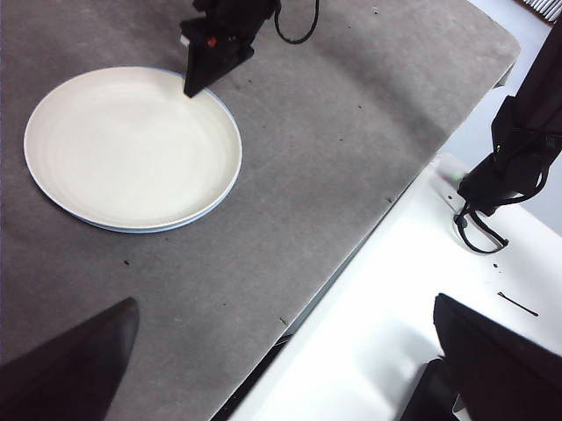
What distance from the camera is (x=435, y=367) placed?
39.3 cm

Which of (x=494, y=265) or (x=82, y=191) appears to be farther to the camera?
(x=494, y=265)

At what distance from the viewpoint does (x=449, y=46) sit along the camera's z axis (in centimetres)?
75.8

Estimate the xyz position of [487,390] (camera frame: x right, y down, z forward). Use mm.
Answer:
(47, 42, 94)

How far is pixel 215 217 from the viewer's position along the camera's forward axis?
0.426 metres

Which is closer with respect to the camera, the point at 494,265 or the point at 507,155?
the point at 507,155

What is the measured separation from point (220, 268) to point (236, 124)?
0.195 m

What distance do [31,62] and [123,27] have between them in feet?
0.417

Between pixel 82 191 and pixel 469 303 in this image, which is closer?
pixel 82 191

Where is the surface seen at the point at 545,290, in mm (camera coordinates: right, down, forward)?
(329, 102, 511)

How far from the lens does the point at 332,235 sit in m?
0.460

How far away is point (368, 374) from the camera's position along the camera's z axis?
386 mm

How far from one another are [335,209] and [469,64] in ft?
1.552

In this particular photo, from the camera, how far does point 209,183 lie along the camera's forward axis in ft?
1.437

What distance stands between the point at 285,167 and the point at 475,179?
0.834 ft

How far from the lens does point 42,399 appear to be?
0.081m

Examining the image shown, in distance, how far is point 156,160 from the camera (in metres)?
0.436
